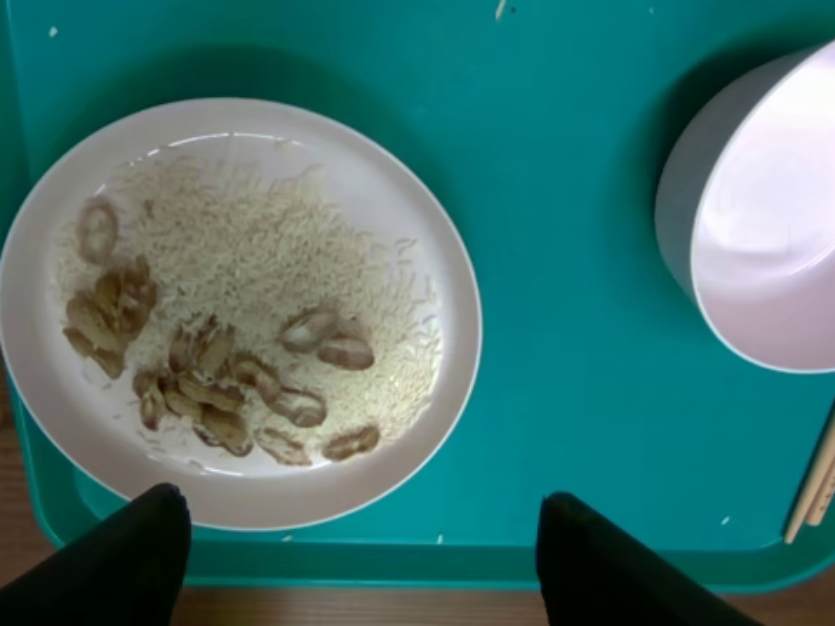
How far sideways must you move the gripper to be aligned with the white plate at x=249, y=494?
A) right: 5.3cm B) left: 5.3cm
B
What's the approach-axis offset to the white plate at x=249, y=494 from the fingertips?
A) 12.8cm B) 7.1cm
A
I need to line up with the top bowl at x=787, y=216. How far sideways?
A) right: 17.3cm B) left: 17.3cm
A
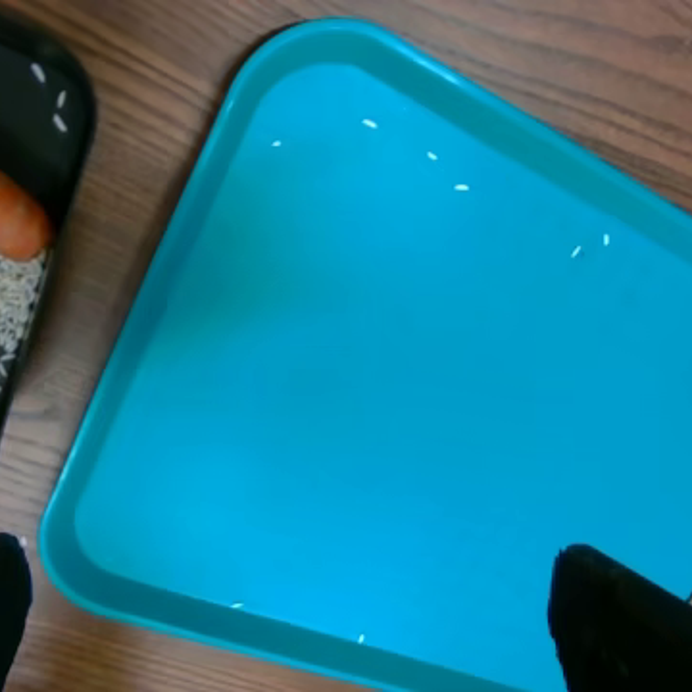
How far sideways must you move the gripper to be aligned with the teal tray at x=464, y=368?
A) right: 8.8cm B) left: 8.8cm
A
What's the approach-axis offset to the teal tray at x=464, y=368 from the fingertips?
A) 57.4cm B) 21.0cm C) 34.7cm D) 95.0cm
B
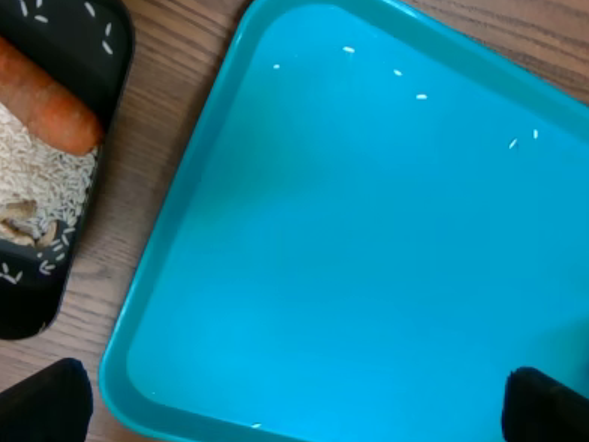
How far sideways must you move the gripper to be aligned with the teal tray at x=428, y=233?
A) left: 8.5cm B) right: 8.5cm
B
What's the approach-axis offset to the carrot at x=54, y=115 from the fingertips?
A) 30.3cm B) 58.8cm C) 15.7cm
C
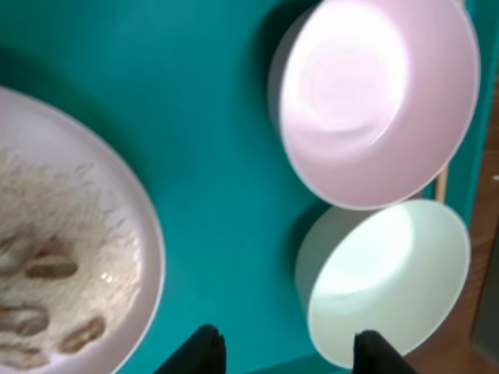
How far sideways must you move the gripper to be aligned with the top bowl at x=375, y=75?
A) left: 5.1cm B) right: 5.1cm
B
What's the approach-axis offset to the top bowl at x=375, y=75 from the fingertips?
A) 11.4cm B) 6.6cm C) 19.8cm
C
